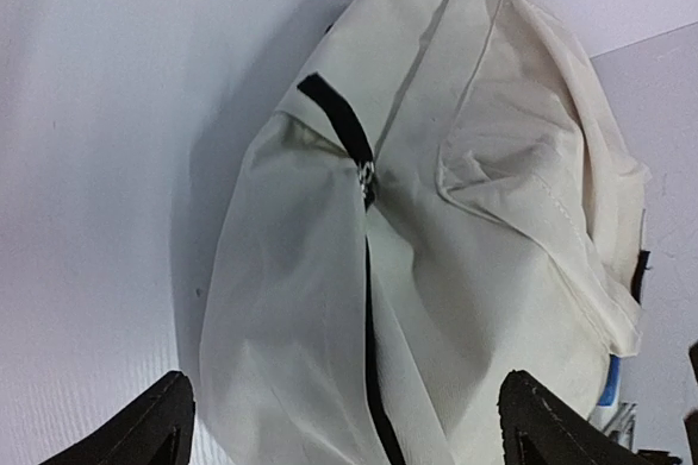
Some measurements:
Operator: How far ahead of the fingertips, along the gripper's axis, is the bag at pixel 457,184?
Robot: 113 mm along the approach axis.
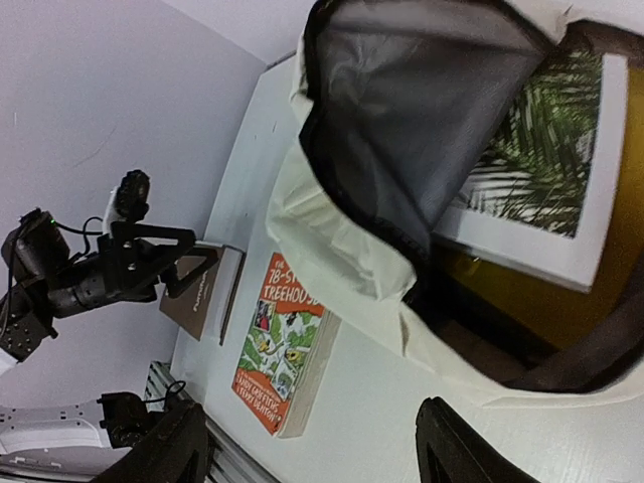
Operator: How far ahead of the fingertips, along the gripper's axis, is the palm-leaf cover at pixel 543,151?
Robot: 135 mm along the approach axis.
